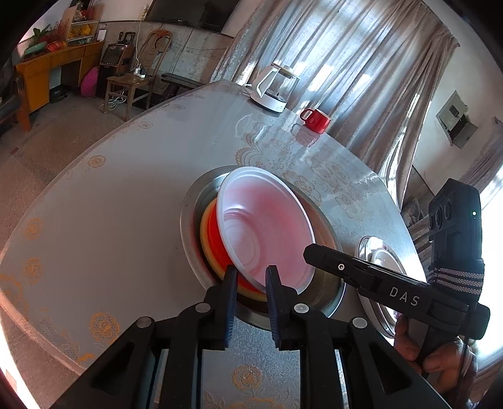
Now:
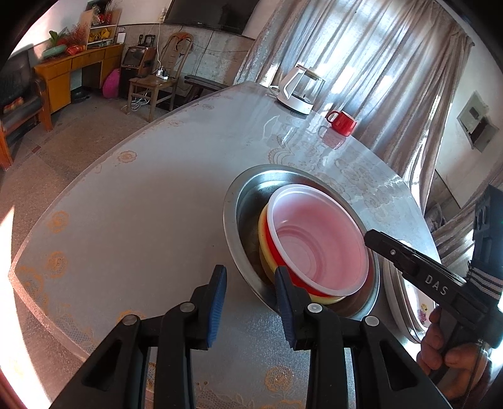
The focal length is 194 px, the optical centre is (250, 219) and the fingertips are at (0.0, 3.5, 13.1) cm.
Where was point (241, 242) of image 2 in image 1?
[196, 244]
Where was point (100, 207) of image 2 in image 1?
[71, 213]
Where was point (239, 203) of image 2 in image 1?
[198, 205]
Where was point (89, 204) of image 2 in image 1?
[61, 210]
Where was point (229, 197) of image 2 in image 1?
[187, 200]
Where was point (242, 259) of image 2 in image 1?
[197, 260]
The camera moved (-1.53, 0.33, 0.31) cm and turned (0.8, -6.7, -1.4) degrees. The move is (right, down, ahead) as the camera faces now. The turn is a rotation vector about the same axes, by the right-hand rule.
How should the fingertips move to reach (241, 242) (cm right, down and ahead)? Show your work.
Match in image 1: (196, 244)
Lens distortion: small
Corrected for the turn = (196, 244) rotated by (-0.8, 6.7, 1.4) degrees = (219, 245)
Shift in x = 219 − 241 = -22 px
Pixels from centre = 219 − 250 = -31 px
Depth = (focal length × move right − pixels from centre × move ahead) ÷ shift = (194 × (-1.53) − (-31) × 0.31) ÷ (-22) = (-296.82 − (-9.61)) ÷ (-22) = -287.21 ÷ (-22) = 13.1 cm
Right of the camera = (x − centre x) × depth ÷ focal length = (241 − 250) × 13.1 ÷ 194 = -0.6 cm
Down from the camera = (y − centre y) × depth ÷ focal length = (242 − 219) × 13.1 ÷ 194 = 1.6 cm
From the fingertips = (right, down, depth) − fingertips = (-0.6, 1.6, 13.1) − (0.0, 3.5, 13.1) = (-0.6, -1.9, 0.0) cm
Would closing now pinch that exact spot? no
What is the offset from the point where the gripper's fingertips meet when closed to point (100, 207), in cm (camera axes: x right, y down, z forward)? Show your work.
Match in image 1: (71, 213)
Lens distortion: too large to triangulate
Depth by eye ≈ 14.9 cm
Right of the camera ≈ -14.9 cm
Down from the camera ≈ -1.2 cm
From the fingertips = (right, down, depth) − fingertips = (-14.9, -1.2, 14.9) − (0.0, 3.5, 13.1) = (-14.9, -4.7, 1.8) cm
Would closing now pinch that exact spot? no
